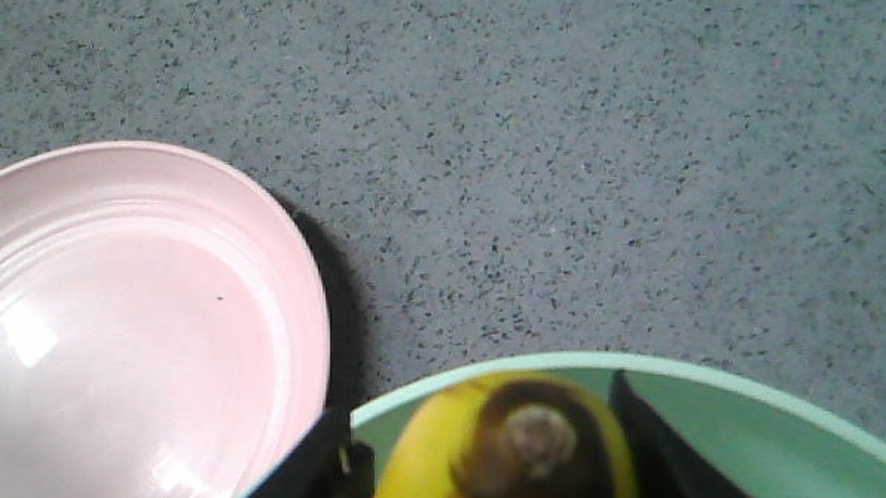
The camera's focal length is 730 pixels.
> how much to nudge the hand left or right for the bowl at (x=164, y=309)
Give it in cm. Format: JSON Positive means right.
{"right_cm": -12.2}
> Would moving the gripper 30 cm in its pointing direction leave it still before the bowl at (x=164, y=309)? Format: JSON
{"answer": false}
